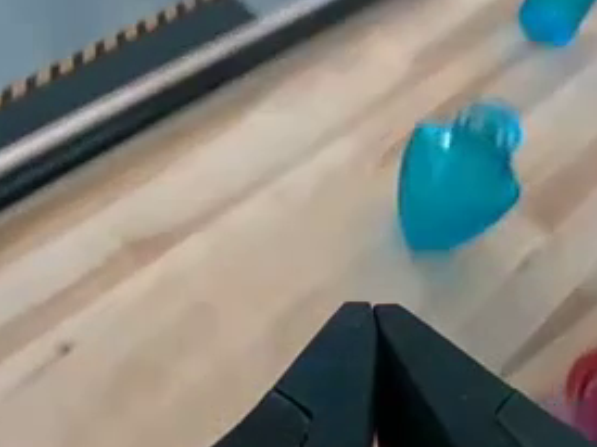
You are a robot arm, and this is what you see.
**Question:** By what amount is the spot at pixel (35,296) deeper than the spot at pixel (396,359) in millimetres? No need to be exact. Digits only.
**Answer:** 392

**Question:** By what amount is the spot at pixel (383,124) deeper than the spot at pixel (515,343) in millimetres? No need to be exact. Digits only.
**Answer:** 93

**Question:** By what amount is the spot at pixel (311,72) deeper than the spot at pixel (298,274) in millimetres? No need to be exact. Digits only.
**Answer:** 112

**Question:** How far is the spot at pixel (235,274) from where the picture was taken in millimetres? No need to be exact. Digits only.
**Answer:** 514

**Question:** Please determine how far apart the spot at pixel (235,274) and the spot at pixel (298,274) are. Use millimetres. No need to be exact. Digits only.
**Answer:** 47

